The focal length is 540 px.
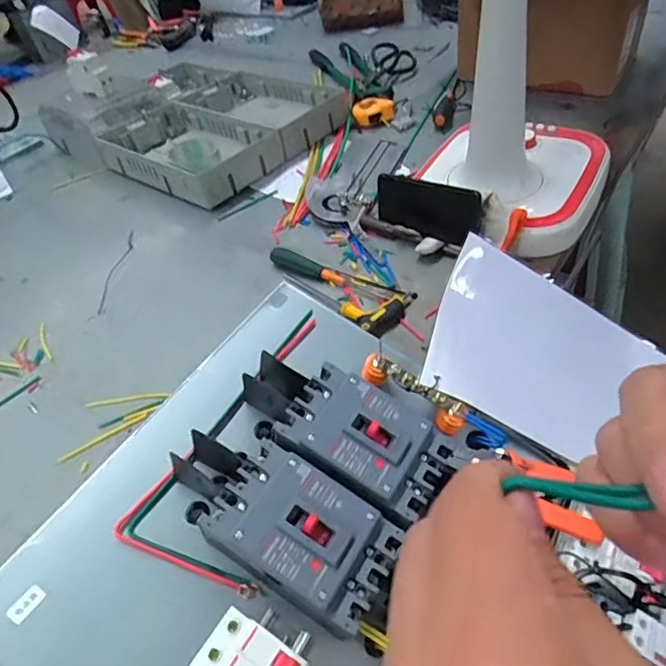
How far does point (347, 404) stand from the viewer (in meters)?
0.434

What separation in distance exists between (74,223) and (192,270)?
0.294 metres

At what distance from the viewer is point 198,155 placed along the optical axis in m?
0.888

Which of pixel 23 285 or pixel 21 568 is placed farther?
pixel 23 285

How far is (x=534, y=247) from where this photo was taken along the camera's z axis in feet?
2.187

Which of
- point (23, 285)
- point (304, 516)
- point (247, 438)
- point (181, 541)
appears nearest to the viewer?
point (304, 516)

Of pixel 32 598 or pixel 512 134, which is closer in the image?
pixel 32 598

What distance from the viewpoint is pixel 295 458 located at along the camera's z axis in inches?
16.04

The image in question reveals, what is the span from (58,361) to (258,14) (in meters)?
1.332

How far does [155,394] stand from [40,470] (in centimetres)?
12.5

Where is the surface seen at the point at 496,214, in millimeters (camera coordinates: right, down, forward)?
(206, -148, 649)

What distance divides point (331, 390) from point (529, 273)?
11.68 inches

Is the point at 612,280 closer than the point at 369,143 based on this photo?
No

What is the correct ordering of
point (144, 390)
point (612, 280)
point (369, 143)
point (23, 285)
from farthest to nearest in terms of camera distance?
point (612, 280)
point (369, 143)
point (23, 285)
point (144, 390)

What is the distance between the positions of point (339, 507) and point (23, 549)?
22.9cm

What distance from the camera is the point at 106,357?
2.176ft

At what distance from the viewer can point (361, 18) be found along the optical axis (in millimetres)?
1335

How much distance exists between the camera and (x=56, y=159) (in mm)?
1078

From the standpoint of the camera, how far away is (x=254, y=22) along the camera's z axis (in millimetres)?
1512

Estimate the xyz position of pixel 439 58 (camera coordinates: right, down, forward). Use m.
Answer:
(0.250, -0.641, 1.206)

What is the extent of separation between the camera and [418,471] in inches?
16.71

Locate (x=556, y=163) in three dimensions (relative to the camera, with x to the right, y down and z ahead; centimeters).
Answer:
(32.3, -24.5, 73.7)

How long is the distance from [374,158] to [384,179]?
0.191 m
